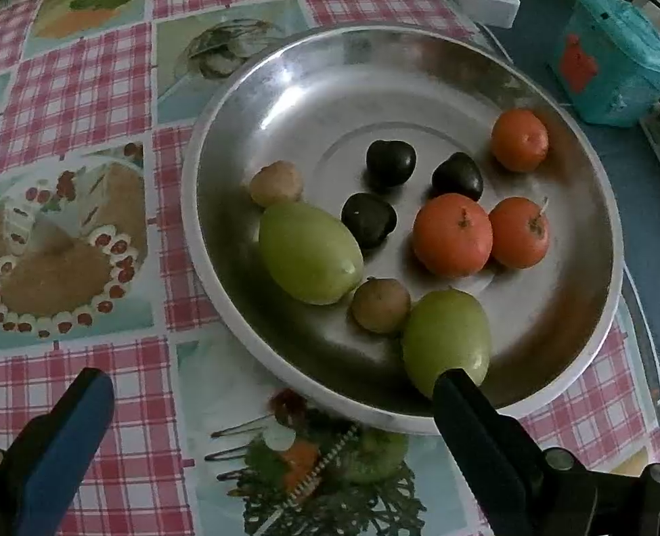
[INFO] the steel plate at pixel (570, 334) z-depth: 18.0 centimeters
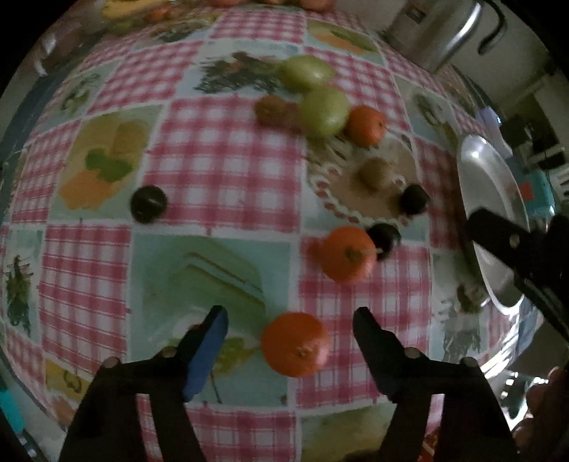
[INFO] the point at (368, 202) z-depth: 16.5 centimeters
